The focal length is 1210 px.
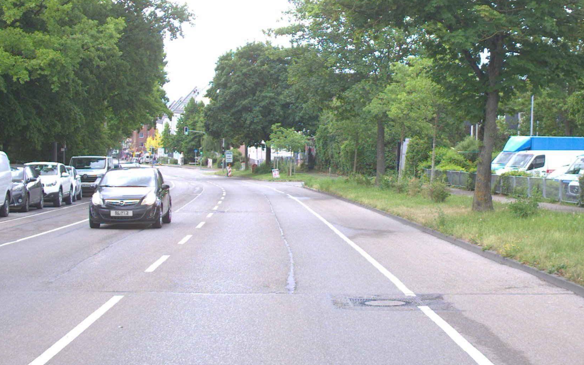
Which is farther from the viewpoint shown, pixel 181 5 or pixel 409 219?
pixel 181 5

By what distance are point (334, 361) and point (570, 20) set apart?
2090 cm

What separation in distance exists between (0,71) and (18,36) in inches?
80.6

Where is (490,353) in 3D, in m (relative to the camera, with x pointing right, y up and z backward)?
(1.66, -1.41, -10.07)

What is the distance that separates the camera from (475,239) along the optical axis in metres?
22.8

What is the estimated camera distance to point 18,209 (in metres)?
34.8

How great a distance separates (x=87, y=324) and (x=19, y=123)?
143 ft

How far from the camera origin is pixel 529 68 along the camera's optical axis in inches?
1127

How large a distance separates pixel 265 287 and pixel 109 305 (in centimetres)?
261

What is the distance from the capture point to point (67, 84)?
49287 mm

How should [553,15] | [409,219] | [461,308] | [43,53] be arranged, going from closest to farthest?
[461,308], [553,15], [409,219], [43,53]

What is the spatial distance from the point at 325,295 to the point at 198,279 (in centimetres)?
234

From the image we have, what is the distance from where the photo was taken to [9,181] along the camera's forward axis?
3341 cm

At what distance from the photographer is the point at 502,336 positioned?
11.1 meters

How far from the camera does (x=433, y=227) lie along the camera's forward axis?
27.8 metres

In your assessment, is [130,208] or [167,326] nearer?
[167,326]

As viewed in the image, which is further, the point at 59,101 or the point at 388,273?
the point at 59,101

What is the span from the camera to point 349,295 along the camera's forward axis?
14399 millimetres

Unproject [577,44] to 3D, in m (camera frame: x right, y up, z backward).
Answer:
(6.86, 3.29, -28.99)

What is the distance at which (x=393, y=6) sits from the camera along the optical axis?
29153 mm

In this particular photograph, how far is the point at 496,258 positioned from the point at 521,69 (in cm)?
1038

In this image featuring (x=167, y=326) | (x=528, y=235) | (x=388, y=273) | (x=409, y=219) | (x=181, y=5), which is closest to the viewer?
(x=167, y=326)

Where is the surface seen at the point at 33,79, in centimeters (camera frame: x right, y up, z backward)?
(-1024, 404, -4812)
